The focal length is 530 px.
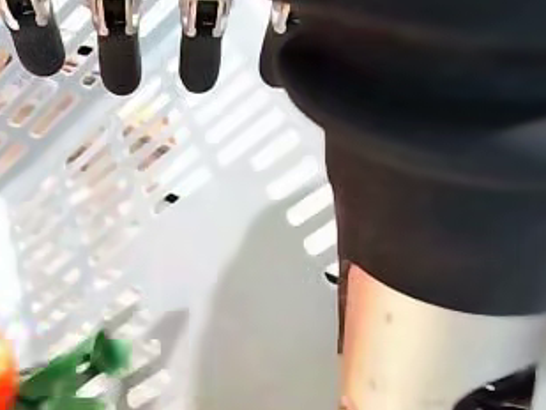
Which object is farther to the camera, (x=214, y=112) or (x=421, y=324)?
(x=214, y=112)

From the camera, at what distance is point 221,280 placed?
22.7 cm

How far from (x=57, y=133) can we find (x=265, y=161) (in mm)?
147

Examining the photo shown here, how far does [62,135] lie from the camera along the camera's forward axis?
0.306 m

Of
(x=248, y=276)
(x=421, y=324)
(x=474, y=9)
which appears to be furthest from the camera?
(x=248, y=276)

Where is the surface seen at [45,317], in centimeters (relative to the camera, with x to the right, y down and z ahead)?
(-12.0, 6.0, 26.7)

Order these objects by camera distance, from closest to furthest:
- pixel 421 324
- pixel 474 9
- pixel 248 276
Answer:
pixel 474 9, pixel 421 324, pixel 248 276

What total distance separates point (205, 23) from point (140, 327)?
0.447 feet

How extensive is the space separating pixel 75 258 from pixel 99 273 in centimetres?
2.2

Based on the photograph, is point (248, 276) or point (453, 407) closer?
point (453, 407)

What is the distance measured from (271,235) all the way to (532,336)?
130 mm

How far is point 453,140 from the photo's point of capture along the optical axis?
74mm

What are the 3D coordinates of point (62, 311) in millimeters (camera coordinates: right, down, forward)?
(-109, 56, 263)

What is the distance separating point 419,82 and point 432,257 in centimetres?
3.1

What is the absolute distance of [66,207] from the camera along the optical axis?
11.36 inches

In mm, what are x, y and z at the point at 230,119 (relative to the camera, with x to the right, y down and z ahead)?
(-20, -39, 247)

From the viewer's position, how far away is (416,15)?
2.63 inches

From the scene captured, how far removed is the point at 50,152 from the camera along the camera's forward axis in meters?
0.308

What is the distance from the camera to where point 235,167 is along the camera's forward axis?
0.787 feet

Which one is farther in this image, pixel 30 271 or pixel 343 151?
pixel 30 271

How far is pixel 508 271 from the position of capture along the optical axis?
91mm

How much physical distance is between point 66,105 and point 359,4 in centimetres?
26.4

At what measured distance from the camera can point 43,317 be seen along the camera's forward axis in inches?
10.54
